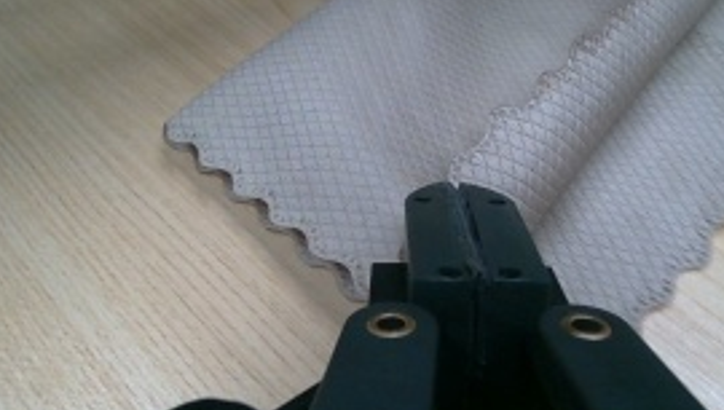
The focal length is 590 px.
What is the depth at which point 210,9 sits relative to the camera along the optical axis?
0.648 ft

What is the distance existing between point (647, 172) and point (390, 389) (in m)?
0.099

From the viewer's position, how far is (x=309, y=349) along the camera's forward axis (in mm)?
124

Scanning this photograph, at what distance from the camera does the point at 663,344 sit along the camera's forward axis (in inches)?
4.52

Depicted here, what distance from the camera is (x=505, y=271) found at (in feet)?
0.257

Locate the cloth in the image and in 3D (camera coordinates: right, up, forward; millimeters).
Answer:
[443,54], at (24, 43, 168)

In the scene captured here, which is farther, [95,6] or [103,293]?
[95,6]

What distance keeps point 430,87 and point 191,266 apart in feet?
0.259

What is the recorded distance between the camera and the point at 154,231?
0.147 meters

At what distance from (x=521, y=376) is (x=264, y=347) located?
0.065m

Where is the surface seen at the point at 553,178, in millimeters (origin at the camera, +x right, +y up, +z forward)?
(41, 6, 122)

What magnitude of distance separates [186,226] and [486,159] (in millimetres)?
76

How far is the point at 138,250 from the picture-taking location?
144 millimetres

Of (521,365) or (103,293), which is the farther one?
(103,293)

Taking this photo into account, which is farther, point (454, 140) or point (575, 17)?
point (575, 17)

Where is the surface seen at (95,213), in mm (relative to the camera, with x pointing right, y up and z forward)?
(-67, -2, 152)

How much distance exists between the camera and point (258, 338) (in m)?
0.127

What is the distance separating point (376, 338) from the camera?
2.71 inches
